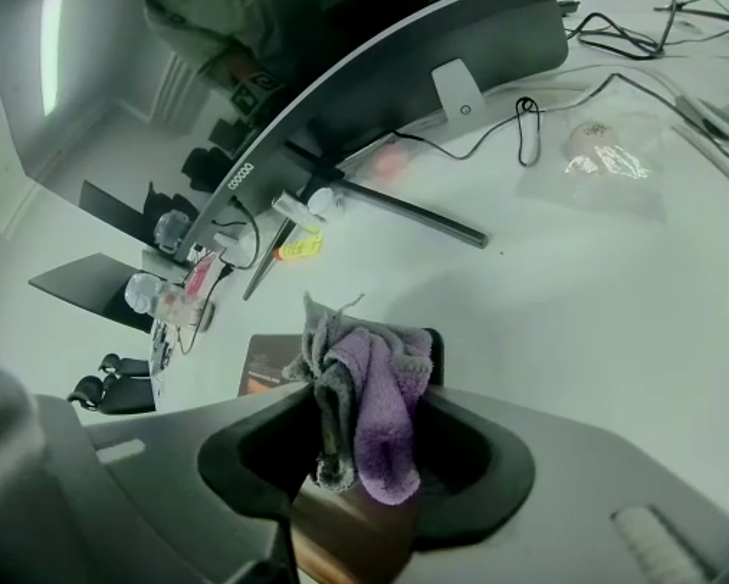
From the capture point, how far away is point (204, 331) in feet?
1.356

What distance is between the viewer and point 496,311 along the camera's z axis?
10.6cm

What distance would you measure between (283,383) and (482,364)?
16.6 centimetres

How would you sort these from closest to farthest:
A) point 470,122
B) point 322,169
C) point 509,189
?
1. point 509,189
2. point 470,122
3. point 322,169

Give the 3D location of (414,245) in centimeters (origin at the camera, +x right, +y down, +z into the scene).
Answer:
(3.8, -3.5, 15.7)

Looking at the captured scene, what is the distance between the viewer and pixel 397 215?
180 millimetres

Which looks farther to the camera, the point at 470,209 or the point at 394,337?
the point at 470,209

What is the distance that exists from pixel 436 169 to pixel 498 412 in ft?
0.600

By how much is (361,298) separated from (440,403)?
10.3cm

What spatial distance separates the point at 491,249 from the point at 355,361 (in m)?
0.101

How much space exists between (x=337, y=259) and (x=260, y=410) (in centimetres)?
15.8

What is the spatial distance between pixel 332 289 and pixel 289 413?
0.422 feet

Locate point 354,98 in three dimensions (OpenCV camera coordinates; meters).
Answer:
(-0.011, -0.194, 0.172)

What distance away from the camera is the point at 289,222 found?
0.270 metres

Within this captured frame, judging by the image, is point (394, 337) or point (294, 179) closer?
point (394, 337)

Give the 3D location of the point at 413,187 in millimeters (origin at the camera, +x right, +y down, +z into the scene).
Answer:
(44, -93, 178)

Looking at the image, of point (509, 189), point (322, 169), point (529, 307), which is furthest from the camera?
point (322, 169)

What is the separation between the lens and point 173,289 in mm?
360

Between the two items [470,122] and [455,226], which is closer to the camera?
[455,226]

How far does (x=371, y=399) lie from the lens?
3.44 inches

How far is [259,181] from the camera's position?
9.77 inches

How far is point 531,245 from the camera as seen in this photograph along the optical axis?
0.104 meters

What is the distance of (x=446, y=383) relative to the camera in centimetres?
11.0
